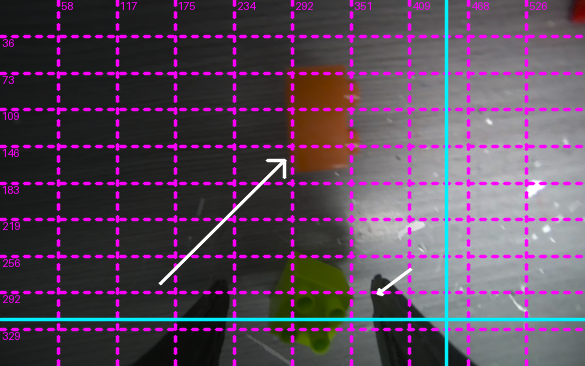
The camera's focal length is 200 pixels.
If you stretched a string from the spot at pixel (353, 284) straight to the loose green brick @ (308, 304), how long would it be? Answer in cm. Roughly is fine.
4
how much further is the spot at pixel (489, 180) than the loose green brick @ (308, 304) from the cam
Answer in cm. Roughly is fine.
3
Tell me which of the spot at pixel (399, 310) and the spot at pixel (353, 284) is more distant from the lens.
spot at pixel (353, 284)
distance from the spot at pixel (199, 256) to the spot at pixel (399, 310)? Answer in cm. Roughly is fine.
9
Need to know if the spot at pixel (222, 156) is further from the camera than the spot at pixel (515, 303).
No.
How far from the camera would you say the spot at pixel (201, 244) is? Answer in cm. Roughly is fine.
10
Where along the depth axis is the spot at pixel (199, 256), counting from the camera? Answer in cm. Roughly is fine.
10
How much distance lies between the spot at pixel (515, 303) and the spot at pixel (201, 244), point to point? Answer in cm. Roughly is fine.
19
